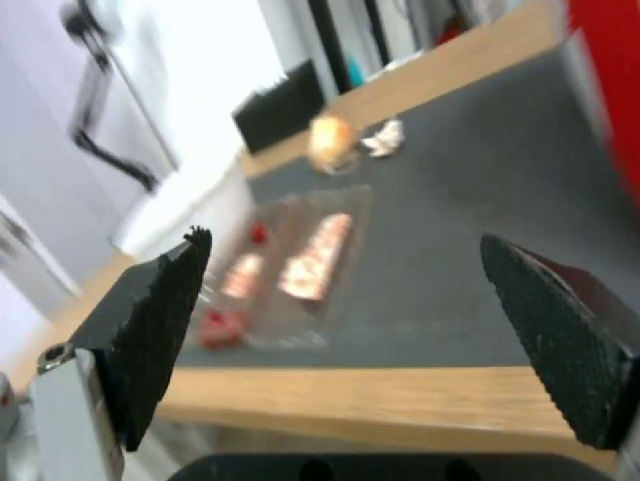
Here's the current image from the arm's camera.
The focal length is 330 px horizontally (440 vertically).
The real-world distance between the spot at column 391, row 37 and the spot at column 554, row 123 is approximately 1.55m.
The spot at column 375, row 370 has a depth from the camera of 0.25m.
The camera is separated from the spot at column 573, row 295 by 0.08m.
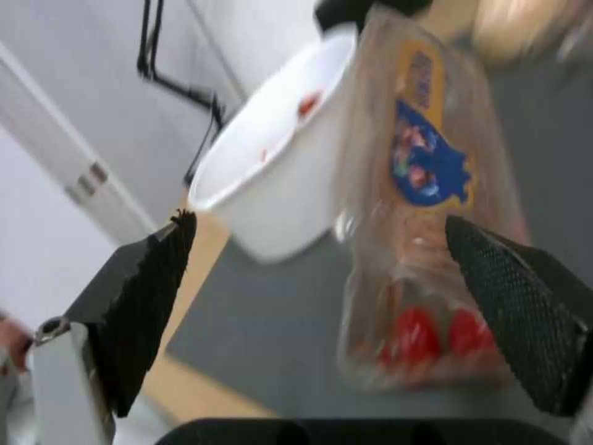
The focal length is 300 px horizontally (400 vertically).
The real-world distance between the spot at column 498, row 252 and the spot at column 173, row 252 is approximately 0.11m.
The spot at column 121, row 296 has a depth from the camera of 0.08m.
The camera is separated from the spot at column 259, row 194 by 0.27m.
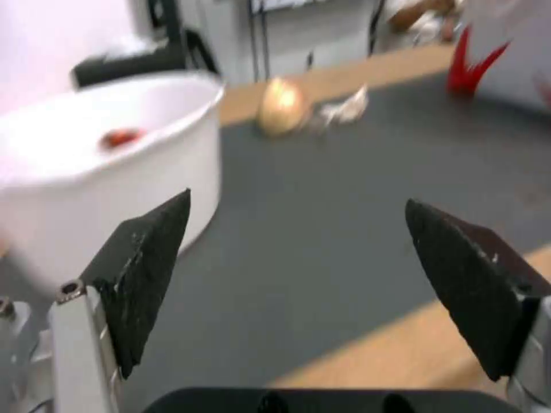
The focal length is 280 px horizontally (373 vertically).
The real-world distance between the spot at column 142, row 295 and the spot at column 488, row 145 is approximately 0.40m.
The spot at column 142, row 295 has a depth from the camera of 0.09m.
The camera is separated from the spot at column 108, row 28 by 0.62m.
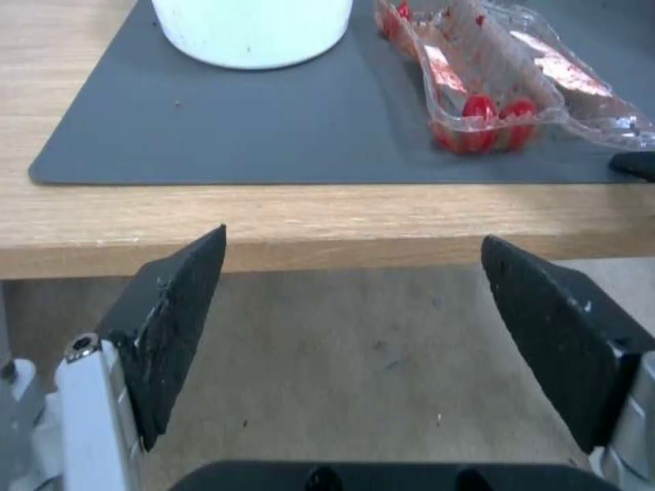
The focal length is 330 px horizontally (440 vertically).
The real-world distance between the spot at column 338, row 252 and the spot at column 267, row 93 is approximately 0.13m.
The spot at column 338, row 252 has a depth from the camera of 0.20m.
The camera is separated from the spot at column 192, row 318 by 0.10m.
